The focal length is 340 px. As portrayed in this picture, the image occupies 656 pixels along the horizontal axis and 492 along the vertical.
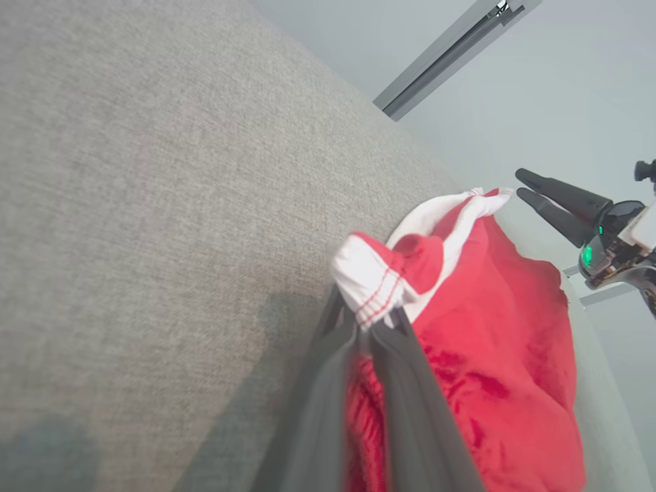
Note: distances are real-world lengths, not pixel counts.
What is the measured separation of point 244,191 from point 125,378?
0.266 feet

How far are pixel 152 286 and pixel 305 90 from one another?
0.171 m

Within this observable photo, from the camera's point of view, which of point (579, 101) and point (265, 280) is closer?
point (265, 280)

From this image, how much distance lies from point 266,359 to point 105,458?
0.048 metres

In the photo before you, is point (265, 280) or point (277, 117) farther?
point (277, 117)

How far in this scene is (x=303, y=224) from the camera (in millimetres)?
159

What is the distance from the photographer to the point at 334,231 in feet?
0.569

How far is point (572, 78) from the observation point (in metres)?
0.539

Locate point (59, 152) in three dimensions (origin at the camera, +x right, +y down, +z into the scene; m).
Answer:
(-0.075, -0.026, 0.102)

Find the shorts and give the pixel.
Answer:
[499,354]

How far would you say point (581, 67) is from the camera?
0.525 meters

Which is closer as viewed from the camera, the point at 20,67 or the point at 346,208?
the point at 20,67

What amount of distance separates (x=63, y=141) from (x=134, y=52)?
0.059m

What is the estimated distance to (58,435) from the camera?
2.89 inches

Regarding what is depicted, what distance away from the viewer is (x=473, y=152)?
0.678 meters

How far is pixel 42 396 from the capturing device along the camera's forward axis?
75 millimetres

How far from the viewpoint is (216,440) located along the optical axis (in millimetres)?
93

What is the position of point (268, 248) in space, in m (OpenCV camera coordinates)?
(-0.023, 0.001, 0.137)
